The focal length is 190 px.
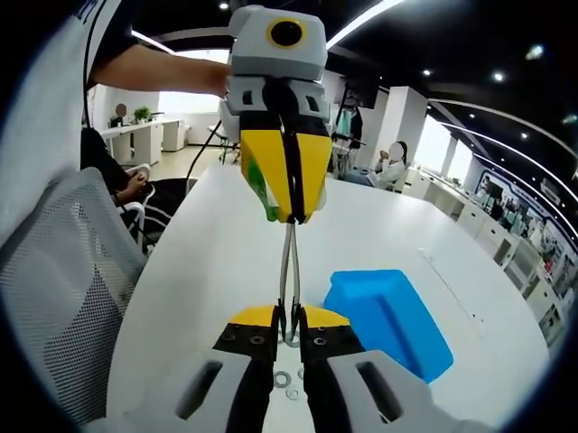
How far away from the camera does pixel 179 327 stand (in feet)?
0.516

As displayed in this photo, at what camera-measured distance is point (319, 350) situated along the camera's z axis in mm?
65

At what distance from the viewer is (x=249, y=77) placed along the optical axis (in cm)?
12.0

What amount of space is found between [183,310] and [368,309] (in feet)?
0.790

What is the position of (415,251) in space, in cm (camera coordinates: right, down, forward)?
(31.3, 7.7, 40.0)

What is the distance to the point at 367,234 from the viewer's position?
423 mm

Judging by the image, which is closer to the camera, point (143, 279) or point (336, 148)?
point (143, 279)

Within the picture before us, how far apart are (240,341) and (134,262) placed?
23.9cm

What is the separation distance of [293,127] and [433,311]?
0.352 metres

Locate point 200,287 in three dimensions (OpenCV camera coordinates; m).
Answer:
(-0.114, 0.085, 0.214)

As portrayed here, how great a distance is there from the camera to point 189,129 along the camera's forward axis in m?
3.528

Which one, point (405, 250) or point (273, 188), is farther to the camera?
point (405, 250)

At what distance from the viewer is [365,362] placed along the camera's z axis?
0.050 meters

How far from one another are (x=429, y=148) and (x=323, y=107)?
219.55 inches

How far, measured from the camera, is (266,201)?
81 mm

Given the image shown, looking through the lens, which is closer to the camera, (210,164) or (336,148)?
(210,164)

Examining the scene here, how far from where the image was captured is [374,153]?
4.013m
